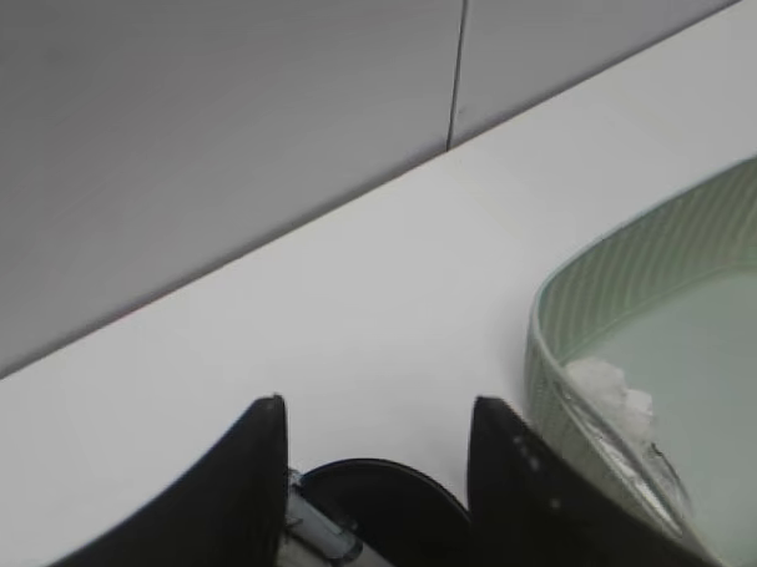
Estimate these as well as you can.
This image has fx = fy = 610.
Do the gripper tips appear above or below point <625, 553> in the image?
The gripper tips appear above point <625, 553> in the image.
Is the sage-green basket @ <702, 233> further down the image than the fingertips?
No.
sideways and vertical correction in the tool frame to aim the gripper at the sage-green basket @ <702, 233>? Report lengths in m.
The in-plane displacement from the gripper axis to the sage-green basket @ <702, 233> amounts to 0.175 metres right and 0.021 metres down.
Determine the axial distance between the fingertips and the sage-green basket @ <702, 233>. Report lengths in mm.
For the fingertips to be even with the sage-green basket @ <702, 233>, the arm must advance 215 millimetres.
